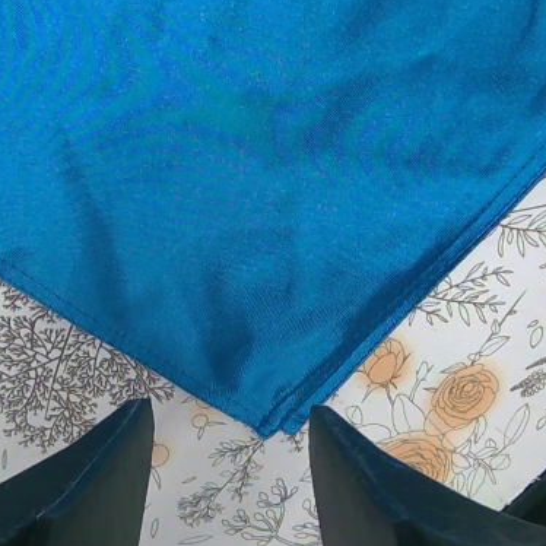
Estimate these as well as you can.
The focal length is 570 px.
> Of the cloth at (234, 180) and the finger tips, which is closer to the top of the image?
The cloth at (234, 180) is nearer the top of the image than the finger tips.
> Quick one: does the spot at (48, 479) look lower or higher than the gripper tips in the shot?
The spot at (48, 479) is lower in the shot.
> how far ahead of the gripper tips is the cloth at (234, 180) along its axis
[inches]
2.7in in the pointing direction.
